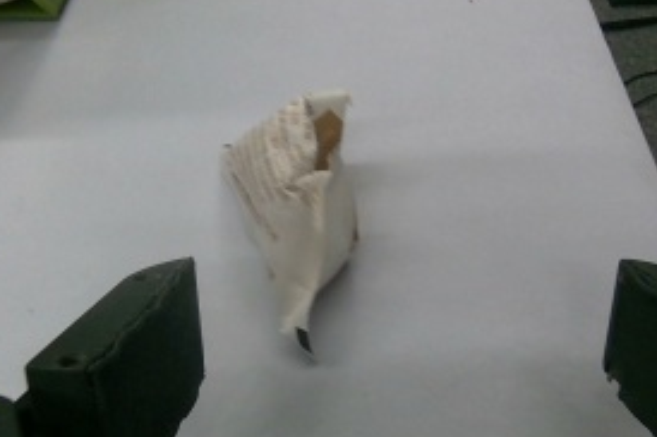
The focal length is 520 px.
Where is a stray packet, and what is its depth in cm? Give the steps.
Location: (281, 164)
Opposite edges: (284, 110), (300, 345)
Size in the image = √((300 - 284)² + (345 - 110)²) = 236 px
Actual size ≈ 5.3 cm
Depth = focal length × actual size / size in the image = 520 × 5.3 / 236 = 11.7 cm
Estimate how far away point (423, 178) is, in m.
0.142
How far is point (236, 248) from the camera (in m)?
0.135
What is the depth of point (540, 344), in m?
0.118
